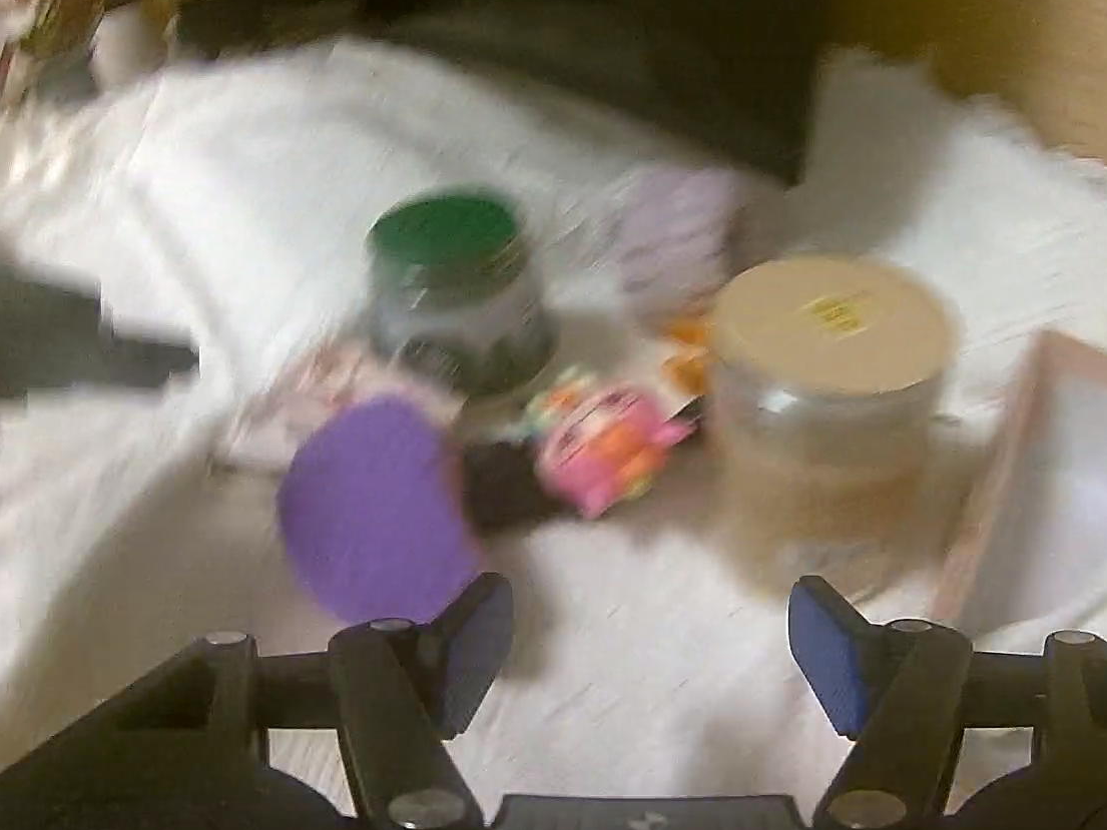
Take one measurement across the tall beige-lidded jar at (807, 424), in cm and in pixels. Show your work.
Physical size ≈ 6.4 cm
Opposite edges: (709, 418), (926, 433)
Size in pixels = √((926 − 709)² + (433 − 418)²) = 218 px
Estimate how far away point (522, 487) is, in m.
0.279
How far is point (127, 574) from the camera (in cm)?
25.3
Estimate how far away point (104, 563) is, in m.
0.256
